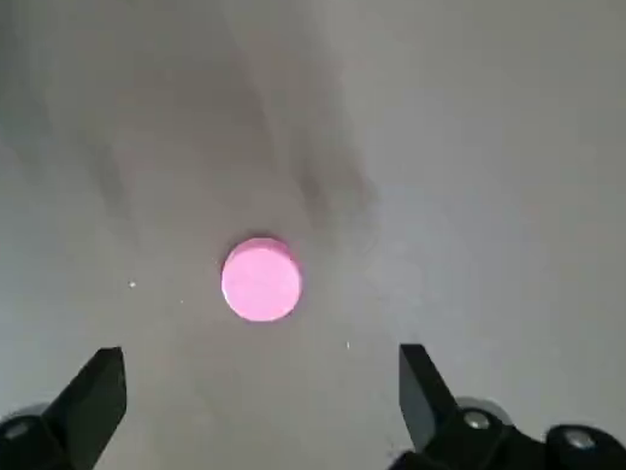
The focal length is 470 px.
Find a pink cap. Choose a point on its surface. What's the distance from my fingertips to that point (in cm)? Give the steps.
Where the fingertips would meet: pixel (266, 348), depth ≈ 15.6 cm
Pink cap: pixel (261, 281), depth ≈ 22.4 cm
Ahead = object depth − fingertip depth = 22.4 − 15.6 = 6.8 cm
Right of the fingertips ≈ -0.6 cm
Down from the fingertips ≈ -0.9 cm
Total distance = √(ahead² + right² + down²) = √(6.8² + (-0.6)² + (-0.9)²) = 6.9 cm
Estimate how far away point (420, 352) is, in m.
0.13
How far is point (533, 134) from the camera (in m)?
0.22
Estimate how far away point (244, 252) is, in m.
0.22
